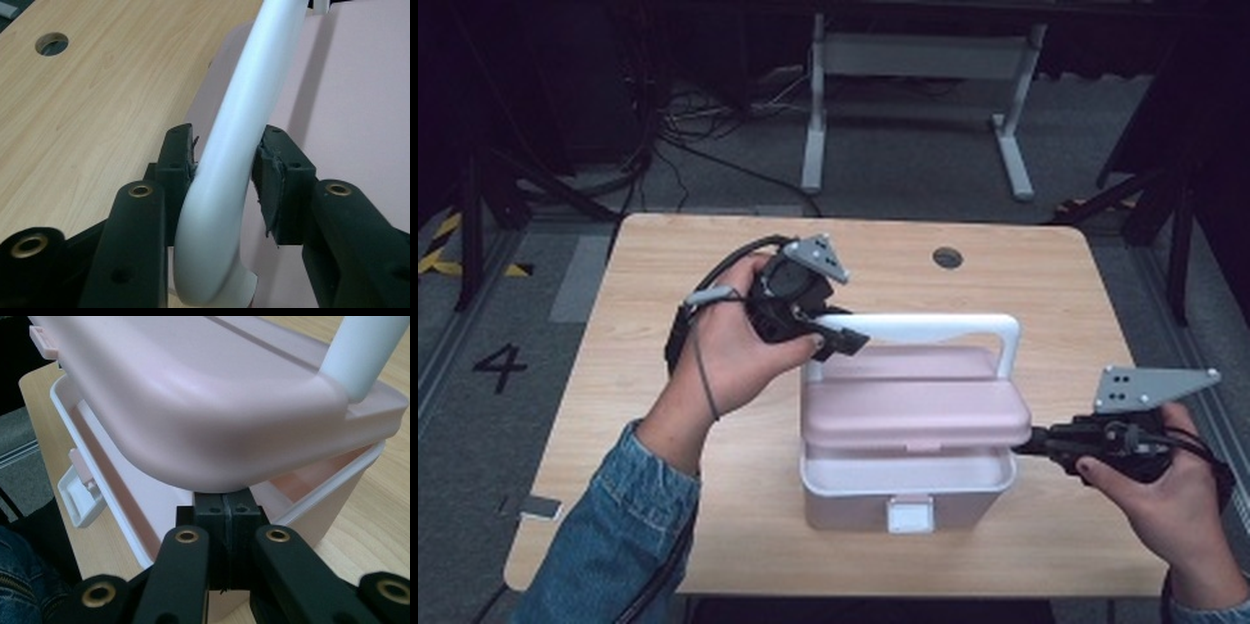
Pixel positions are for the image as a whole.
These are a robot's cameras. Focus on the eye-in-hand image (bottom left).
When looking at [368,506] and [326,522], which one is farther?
[368,506]

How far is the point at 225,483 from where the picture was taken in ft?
0.285

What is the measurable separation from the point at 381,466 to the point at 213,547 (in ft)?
0.953

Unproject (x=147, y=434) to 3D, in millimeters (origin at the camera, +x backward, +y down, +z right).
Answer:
(-85, -11, -18)

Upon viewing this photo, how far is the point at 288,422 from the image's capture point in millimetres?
83

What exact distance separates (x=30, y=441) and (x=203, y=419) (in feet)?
5.056

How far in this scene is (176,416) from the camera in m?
0.077

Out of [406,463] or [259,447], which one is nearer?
[259,447]

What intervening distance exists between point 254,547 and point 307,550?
13 millimetres

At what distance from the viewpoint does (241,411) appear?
3.00 inches

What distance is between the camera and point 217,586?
8.1 centimetres

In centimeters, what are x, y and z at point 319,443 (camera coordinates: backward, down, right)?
(-9.9, -0.9, 4.0)

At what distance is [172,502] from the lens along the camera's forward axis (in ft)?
0.583

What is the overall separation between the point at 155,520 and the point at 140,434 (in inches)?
3.78

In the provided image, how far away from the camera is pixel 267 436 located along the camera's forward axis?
8.2 cm

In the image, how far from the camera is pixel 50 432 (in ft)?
1.301

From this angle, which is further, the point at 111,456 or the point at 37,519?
the point at 37,519
